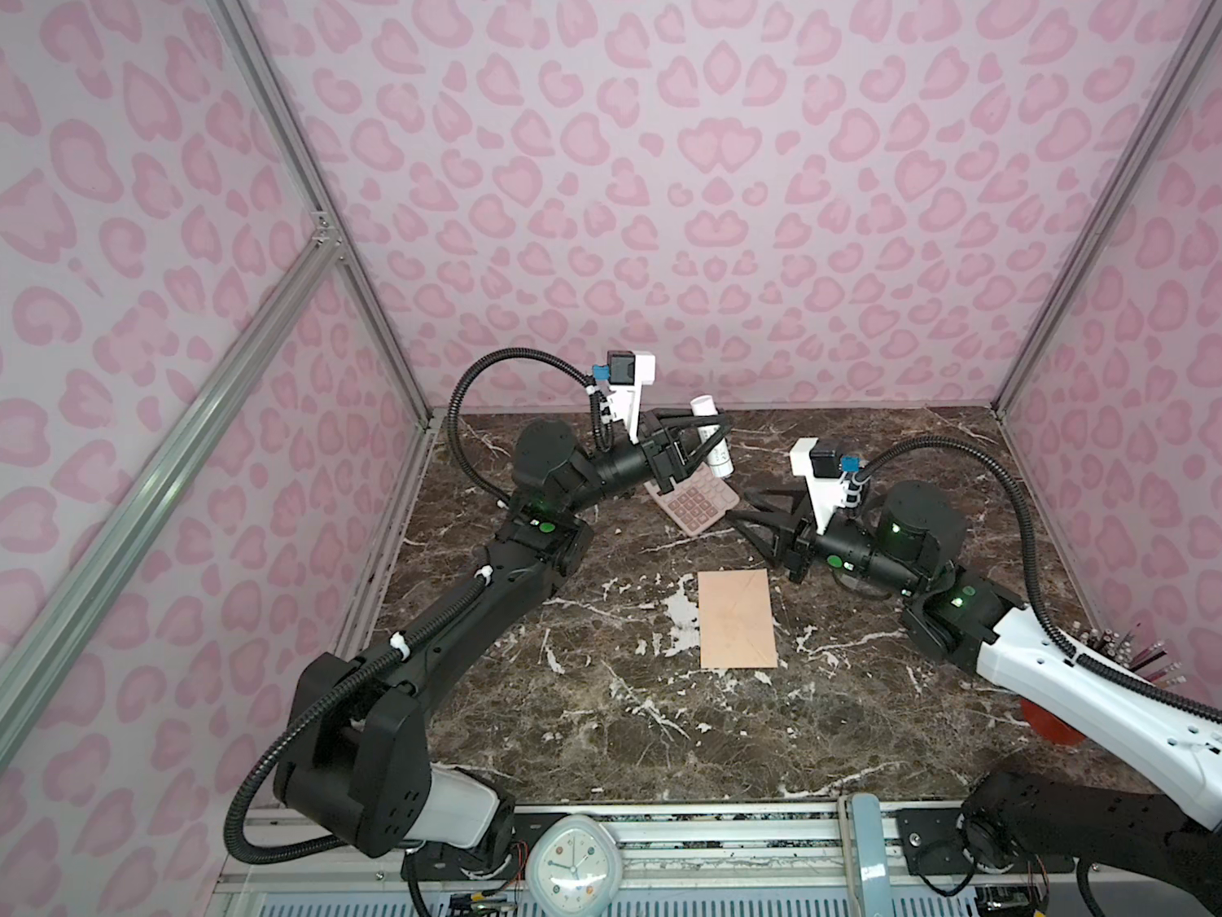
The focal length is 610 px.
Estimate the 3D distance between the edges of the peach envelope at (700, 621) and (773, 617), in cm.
11.2
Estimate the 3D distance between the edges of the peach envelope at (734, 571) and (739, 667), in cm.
15.2
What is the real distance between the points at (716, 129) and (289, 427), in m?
0.752
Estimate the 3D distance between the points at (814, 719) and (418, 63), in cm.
103.5
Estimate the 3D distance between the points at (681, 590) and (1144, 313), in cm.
81.3
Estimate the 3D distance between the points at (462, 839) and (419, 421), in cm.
86.2
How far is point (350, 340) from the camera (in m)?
1.029
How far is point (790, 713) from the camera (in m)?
0.852
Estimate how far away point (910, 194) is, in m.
0.946
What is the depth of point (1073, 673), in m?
0.483
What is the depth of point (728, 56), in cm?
81.1
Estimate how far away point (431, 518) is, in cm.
106.9
